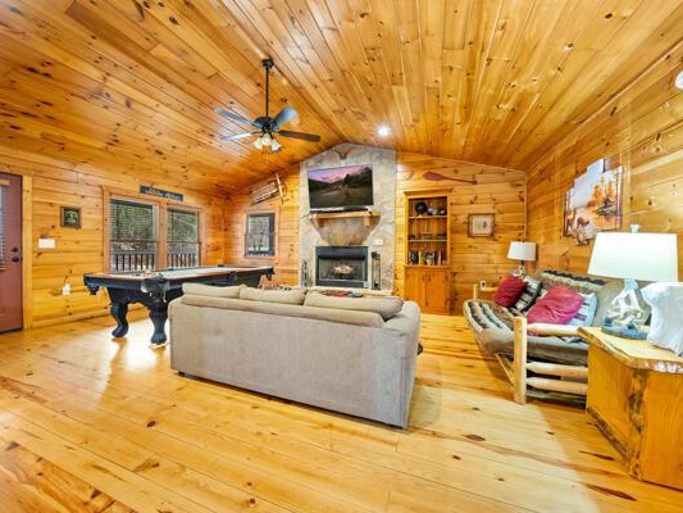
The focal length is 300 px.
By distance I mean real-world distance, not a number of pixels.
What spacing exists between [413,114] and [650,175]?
2394 mm

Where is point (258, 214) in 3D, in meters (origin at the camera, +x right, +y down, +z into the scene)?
(-2.00, -0.98, 6.91)

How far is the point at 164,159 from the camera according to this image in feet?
15.8

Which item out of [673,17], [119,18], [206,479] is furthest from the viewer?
[119,18]

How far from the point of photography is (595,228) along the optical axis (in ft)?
9.81

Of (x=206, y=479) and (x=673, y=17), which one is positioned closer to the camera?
(x=206, y=479)

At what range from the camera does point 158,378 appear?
2.47 m

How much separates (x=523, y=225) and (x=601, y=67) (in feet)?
10.5

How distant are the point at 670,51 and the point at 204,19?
11.5 ft

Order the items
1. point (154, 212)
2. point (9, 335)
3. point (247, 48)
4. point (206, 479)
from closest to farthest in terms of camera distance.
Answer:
point (206, 479)
point (247, 48)
point (9, 335)
point (154, 212)

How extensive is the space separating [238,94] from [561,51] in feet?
10.7

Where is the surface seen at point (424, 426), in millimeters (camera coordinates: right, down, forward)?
(534, 1109, 1973)

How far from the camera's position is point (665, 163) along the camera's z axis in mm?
2162

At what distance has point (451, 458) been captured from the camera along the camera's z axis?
1676 mm

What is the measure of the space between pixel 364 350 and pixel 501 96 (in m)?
2.78

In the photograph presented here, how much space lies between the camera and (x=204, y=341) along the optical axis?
2.40 meters

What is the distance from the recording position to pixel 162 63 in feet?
9.86

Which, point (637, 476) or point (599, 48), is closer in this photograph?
point (637, 476)

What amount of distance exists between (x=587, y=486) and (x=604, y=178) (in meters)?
2.58

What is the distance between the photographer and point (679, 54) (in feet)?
6.71

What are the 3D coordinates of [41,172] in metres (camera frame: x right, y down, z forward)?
(-4.11, -1.15, 3.82)

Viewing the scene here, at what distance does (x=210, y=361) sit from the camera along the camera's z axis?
7.83ft

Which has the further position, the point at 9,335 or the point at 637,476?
the point at 9,335
